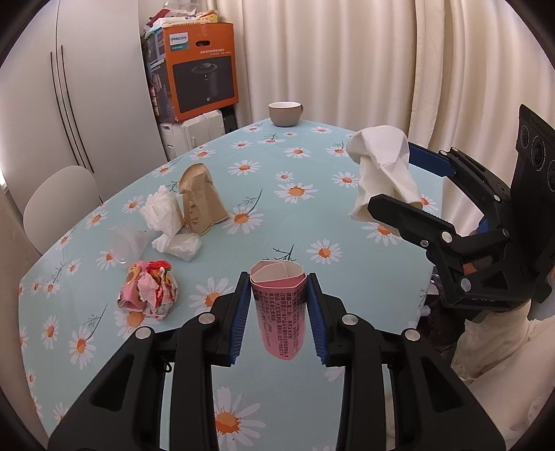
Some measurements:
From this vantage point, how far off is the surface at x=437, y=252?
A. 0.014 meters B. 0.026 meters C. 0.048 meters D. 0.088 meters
D.
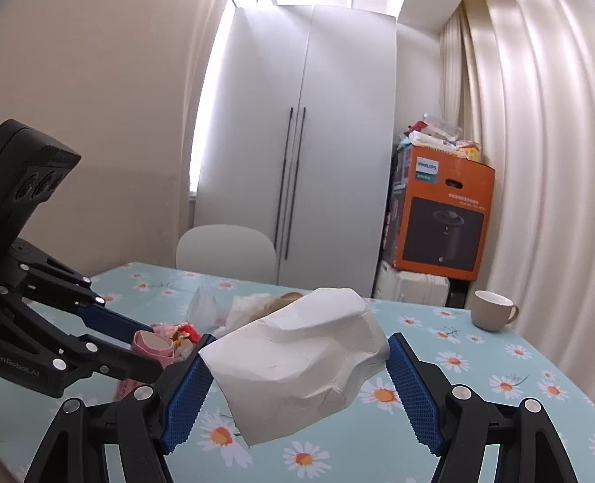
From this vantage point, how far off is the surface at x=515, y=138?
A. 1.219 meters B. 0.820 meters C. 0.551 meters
B.
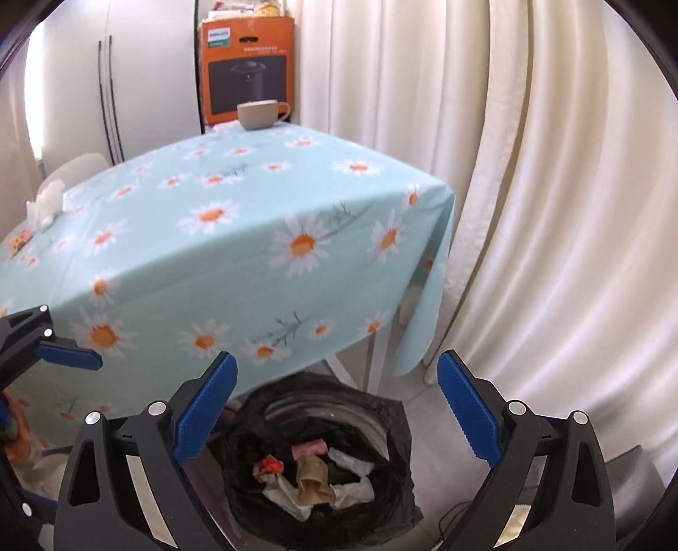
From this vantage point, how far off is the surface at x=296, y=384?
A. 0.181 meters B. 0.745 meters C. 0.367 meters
C.
